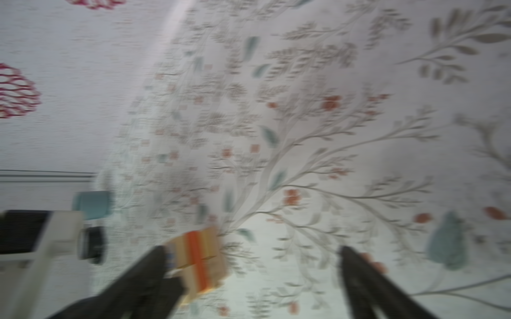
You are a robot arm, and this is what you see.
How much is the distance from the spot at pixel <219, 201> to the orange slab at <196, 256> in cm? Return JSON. {"result_cm": 7}
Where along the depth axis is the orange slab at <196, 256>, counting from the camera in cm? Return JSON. {"result_cm": 20}
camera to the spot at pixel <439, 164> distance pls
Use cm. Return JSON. {"result_cm": 12}
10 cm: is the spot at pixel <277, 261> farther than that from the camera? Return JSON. {"result": true}
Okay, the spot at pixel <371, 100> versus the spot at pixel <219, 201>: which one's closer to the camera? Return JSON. {"result": "spot at pixel <371, 100>"}
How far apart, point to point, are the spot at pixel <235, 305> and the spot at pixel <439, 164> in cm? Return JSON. {"result_cm": 23}
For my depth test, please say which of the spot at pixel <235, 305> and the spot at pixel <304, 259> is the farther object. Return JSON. {"result": "spot at pixel <235, 305>"}
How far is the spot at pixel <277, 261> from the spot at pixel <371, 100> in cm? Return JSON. {"result_cm": 16}
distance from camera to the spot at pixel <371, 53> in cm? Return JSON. {"result_cm": 15}
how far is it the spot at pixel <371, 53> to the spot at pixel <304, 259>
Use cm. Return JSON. {"result_cm": 17}
